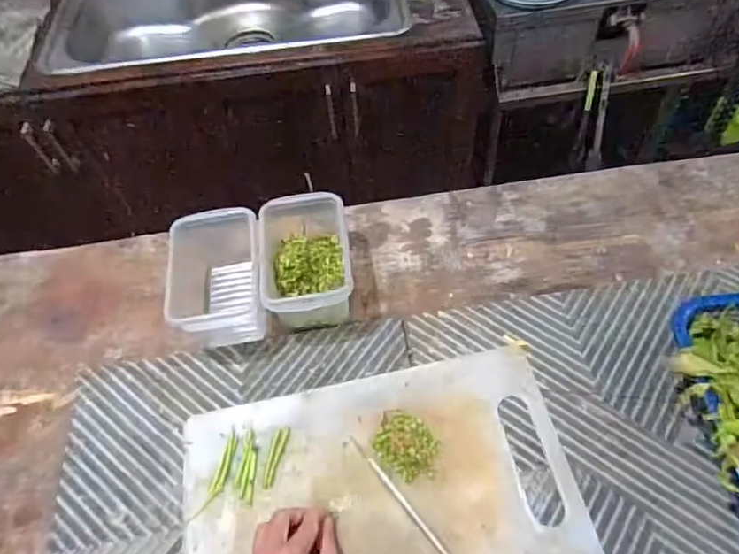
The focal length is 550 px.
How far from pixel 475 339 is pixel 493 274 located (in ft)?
0.335

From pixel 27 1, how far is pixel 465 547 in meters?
1.470

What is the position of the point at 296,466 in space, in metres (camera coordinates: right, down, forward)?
(-0.076, 0.200, 0.609)

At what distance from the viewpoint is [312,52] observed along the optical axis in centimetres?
119.9

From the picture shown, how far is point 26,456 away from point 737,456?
0.735 m

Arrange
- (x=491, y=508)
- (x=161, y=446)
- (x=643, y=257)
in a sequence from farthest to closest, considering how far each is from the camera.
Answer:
(x=643, y=257), (x=161, y=446), (x=491, y=508)

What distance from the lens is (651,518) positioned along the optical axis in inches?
22.06

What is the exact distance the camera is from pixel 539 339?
2.189 ft

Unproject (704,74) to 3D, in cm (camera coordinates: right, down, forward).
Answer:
(81.7, -49.4, 129.0)

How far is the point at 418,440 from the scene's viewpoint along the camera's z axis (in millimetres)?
605

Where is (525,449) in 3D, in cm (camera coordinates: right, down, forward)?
(16.7, 18.1, 60.1)

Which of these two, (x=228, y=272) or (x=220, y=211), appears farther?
(x=228, y=272)

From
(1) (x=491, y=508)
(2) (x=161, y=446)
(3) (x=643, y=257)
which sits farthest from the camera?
(3) (x=643, y=257)

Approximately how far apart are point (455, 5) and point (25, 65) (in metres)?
0.971

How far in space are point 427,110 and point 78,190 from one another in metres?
0.863

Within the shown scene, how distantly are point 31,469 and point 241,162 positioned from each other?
2.700 ft

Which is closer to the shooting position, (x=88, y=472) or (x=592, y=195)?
(x=88, y=472)

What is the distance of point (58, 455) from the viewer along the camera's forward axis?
2.158 ft

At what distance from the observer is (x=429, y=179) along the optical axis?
1.352m

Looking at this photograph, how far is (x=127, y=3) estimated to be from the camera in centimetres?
142.0

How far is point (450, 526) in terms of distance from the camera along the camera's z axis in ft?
1.853

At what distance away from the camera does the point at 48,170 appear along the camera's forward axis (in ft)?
4.300
